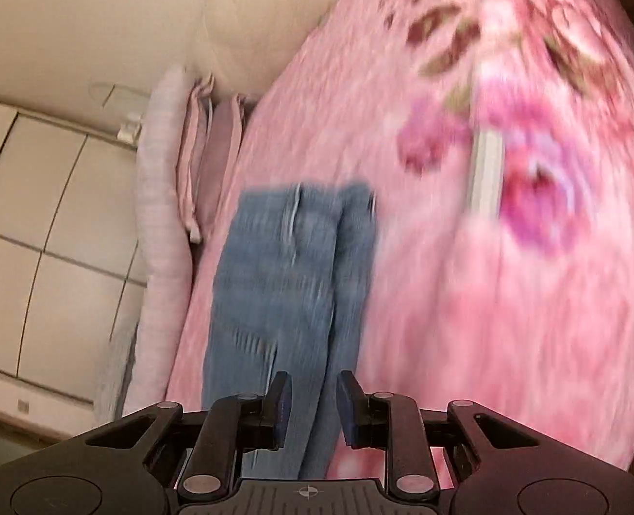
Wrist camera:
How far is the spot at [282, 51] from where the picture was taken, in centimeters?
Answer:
76.6 cm.
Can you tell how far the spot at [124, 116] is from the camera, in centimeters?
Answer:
178.6 cm.
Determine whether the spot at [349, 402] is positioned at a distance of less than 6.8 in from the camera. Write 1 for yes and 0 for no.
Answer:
1
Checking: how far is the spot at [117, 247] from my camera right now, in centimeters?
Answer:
208.7 cm.
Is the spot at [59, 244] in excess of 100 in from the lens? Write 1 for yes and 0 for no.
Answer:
0
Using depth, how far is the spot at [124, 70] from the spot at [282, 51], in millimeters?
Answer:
1028 mm.
